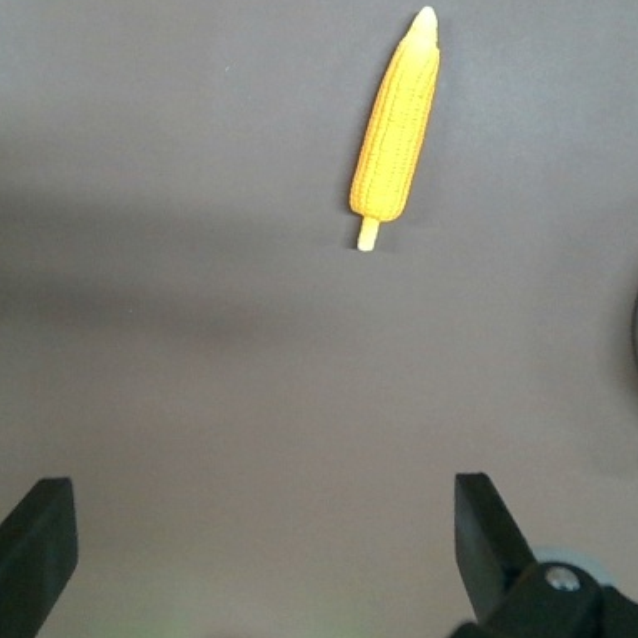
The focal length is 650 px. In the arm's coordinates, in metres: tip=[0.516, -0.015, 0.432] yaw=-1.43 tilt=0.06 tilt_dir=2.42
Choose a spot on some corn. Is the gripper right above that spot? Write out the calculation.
Corn: at (400, 111)
Going straight down, the gripper lands at: (316, 238)
Offset right in the picture ~ 0.071 m
Offset up in the picture ~ 0.111 m
Picture right, in the arm's axes = (cos(yaw), sin(yaw)) = (cos(-1.43), sin(-1.43)) = (0.140, -0.990)
Picture up, in the arm's axes = (-sin(yaw), cos(yaw)) = (0.990, 0.140)
Move = offset right * picture right + offset up * picture up = 0.071 * (0.140, -0.990) + 0.111 * (0.990, 0.140) = (0.120, -0.055) m
Target = tip + move = (0.516, -0.015) + (0.120, -0.055) = (0.636, -0.070) m
Length of the move = sqrt(0.120**2 + (-0.055)**2) = 0.132 m
Lined up (within 0.02 m)? 0.132 >= 0.02, so no
